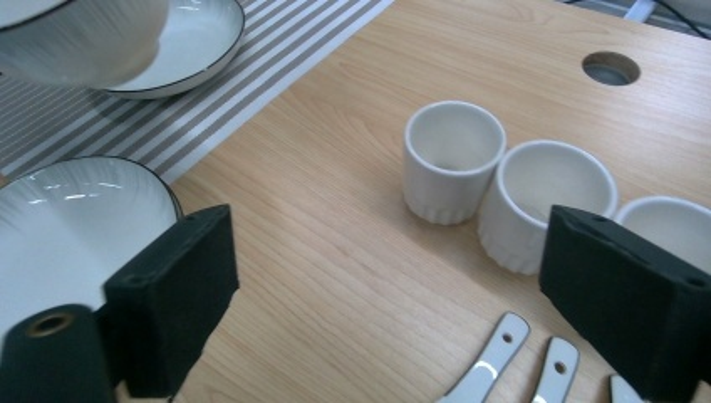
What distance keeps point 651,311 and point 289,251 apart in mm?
228

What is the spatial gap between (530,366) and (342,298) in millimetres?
122

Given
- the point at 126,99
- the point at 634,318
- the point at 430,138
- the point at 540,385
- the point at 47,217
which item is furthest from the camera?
the point at 126,99

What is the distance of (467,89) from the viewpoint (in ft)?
1.122

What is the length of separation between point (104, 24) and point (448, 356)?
280mm

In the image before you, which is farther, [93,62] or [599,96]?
[599,96]

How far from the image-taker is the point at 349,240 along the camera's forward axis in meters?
0.269

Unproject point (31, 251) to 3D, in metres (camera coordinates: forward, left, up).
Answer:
(0.268, 0.240, -0.037)

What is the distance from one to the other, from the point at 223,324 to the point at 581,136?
0.314 meters

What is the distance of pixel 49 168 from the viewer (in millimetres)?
278

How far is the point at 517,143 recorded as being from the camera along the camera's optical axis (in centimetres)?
30.4

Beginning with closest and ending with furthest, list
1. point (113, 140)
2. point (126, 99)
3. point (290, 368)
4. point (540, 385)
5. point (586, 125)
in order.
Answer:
point (540, 385), point (290, 368), point (586, 125), point (113, 140), point (126, 99)

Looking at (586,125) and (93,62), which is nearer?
(93,62)

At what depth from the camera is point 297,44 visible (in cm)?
39.9

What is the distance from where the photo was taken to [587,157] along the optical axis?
20.8 centimetres

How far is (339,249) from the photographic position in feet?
0.871

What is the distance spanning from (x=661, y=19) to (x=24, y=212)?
1.820 m

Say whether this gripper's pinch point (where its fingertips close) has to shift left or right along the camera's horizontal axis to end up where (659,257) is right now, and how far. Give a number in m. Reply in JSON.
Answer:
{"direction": "right", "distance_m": 0.048}

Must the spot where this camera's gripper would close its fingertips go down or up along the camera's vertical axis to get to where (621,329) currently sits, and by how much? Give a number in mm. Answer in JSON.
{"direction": "down", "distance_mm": 17}

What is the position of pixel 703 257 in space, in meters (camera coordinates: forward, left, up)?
(0.191, -0.185, -0.030)

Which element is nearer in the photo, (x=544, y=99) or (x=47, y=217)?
(x=47, y=217)

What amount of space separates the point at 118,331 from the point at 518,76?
0.375 m

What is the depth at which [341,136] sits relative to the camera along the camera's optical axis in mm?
323

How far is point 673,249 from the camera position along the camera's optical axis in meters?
0.203

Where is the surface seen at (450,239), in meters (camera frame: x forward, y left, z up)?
(0.263, -0.070, -0.027)

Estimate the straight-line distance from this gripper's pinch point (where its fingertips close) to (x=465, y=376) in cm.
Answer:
14.0

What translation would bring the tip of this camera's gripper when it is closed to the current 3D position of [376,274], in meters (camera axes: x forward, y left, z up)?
(0.141, -0.007, -0.043)
